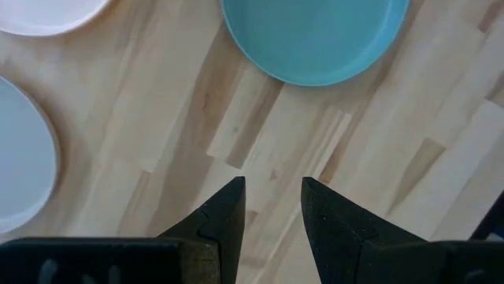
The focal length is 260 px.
What's the spacing between the jaw tips and the grey-white plate at (20, 166)? Use meters. Round it. Tell me briefly. 0.32 m away.
lateral delta fingertips to the teal plate at (315, 39)
Use meters. Round it. Tell me briefly. For the teal plate at (315, 39): 0.05 m right.
How far ahead of the fingertips, in the direction they point, is the teal plate at (315, 39)? Use meters. Round it. Tell me briefly. The teal plate at (315, 39): 0.20 m.
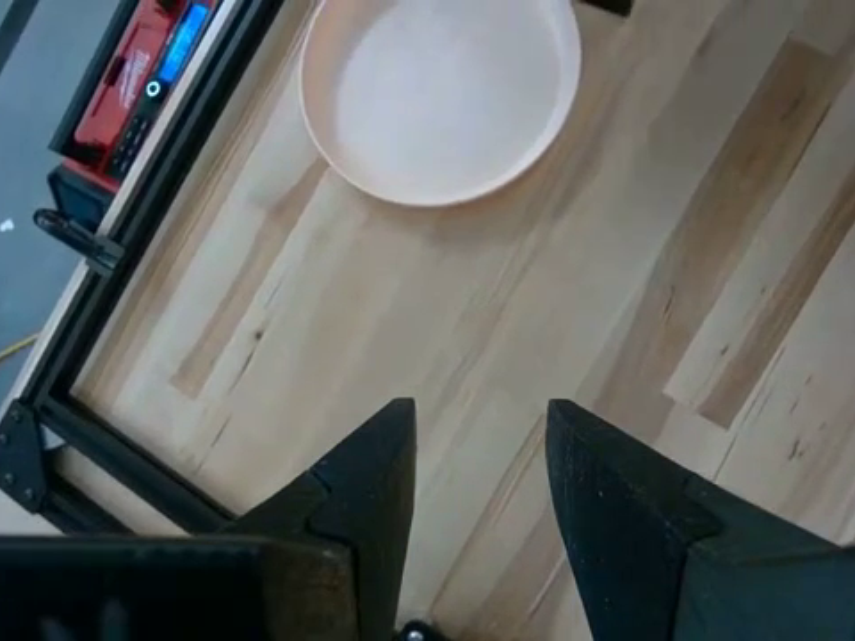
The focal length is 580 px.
What's the spacing between the jaw tips and the pale pink plate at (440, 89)? Use meters. Round it. Tell me briefly. 0.34 m away.
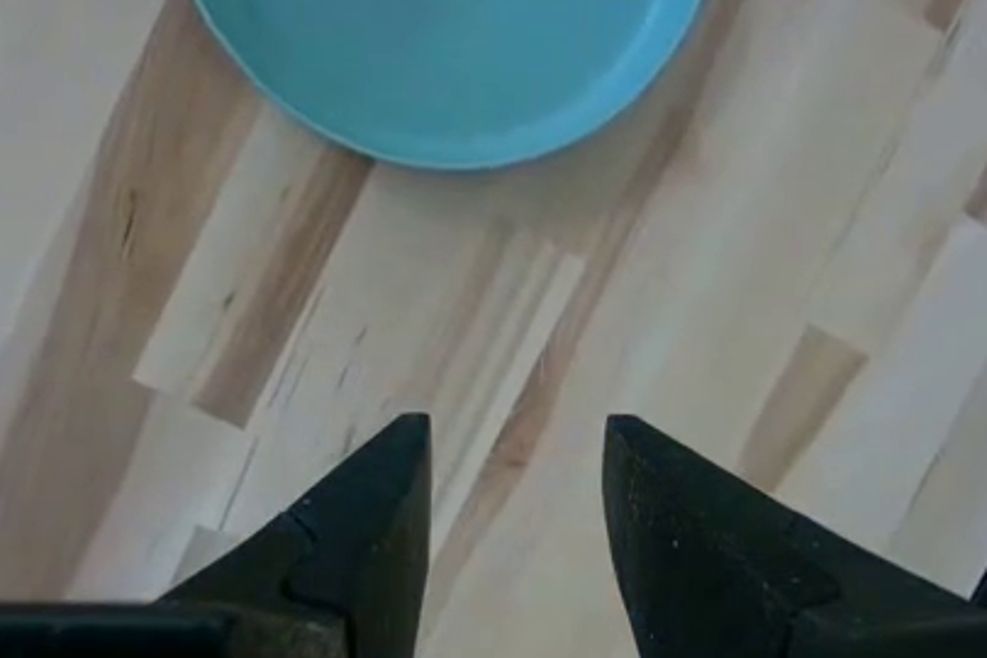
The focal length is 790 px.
What's the spacing between the jaw tips and the teal plate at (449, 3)? Use meters. Round it. Tell me briefly. 0.22 m away.
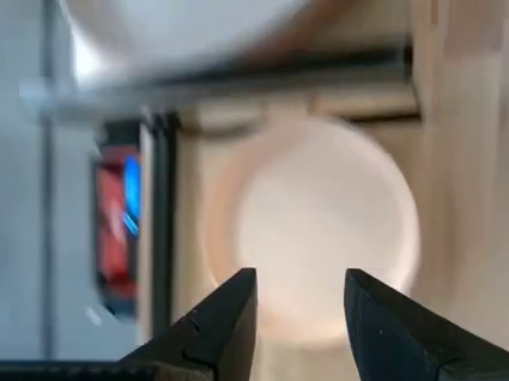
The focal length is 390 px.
What's the spacing between the jaw tips and the pale pink plate at (311, 228)? Use meters. Round it. Tell me briefly. 0.23 m away.
